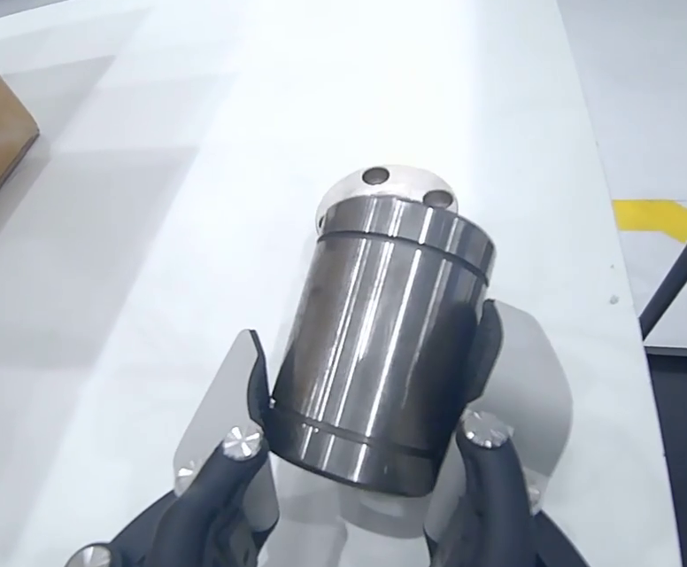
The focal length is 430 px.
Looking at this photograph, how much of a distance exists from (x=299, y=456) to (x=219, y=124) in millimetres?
235

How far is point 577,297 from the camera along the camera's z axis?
0.163 meters

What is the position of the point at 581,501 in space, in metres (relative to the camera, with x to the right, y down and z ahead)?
(0.073, 0.068, 0.121)

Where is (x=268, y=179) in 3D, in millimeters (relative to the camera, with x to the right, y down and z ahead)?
(-42, -54, 235)

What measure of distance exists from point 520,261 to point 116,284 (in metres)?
0.189

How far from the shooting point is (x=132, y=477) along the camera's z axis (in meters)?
0.149

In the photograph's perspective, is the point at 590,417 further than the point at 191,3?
No

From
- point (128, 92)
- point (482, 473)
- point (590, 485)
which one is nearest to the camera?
point (482, 473)

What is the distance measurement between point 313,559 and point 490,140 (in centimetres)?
20.7

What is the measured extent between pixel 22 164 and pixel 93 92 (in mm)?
81

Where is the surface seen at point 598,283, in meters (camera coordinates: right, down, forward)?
(0.099, 0.000, 0.165)

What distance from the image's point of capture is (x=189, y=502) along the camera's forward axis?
0.238 ft

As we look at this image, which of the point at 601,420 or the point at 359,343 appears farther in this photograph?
the point at 601,420

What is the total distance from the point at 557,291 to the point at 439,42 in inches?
7.85

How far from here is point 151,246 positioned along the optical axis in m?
0.220

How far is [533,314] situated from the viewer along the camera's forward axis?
16.2 cm

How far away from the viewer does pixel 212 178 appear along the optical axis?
9.62 inches

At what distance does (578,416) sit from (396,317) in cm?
8.2

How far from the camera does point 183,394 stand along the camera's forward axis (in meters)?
0.166

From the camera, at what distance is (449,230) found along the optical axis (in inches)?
4.41

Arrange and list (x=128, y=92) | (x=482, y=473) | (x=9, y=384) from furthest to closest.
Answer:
(x=128, y=92)
(x=9, y=384)
(x=482, y=473)

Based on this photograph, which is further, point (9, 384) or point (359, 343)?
point (9, 384)

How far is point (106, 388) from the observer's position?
0.174 metres
